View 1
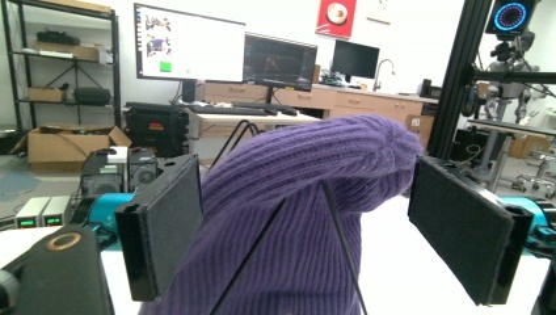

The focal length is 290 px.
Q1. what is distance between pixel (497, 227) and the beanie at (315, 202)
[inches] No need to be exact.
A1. 6 inches

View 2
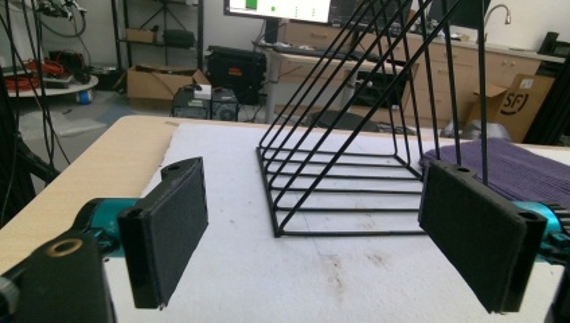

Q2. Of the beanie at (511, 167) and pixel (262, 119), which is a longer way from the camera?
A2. pixel (262, 119)

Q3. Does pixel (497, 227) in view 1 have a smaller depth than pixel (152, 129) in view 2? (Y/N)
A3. Y

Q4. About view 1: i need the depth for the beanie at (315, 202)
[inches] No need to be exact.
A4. 8 inches

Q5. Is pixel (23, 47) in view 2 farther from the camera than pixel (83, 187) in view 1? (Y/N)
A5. Y

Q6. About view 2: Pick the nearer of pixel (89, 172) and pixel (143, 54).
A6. pixel (89, 172)

